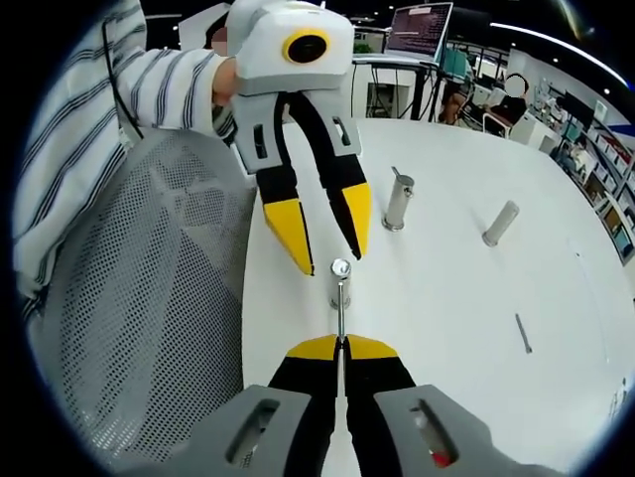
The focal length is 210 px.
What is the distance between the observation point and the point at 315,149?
0.14m

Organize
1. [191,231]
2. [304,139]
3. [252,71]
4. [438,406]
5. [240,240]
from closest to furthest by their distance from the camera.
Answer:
[438,406]
[252,71]
[191,231]
[240,240]
[304,139]

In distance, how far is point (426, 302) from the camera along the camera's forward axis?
0.18 metres

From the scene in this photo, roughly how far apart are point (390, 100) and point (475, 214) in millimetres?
2178

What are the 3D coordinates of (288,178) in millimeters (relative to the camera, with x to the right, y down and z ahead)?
(-24, -38, 117)

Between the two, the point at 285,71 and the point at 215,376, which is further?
the point at 215,376

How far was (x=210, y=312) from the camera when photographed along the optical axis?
0.607ft

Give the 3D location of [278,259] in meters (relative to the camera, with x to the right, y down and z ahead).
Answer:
(-0.054, 0.017, 0.213)

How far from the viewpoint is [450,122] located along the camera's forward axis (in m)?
1.64

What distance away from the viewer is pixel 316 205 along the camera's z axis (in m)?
0.26

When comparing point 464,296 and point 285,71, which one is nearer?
point 285,71

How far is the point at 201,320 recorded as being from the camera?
173mm

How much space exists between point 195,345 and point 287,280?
4.60 inches

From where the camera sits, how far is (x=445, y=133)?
0.42 meters

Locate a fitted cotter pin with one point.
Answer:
[394,172]

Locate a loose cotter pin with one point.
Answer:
(523, 333)

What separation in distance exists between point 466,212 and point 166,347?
38.8 centimetres

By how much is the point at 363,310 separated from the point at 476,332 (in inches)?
4.69

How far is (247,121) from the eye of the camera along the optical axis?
0.11m
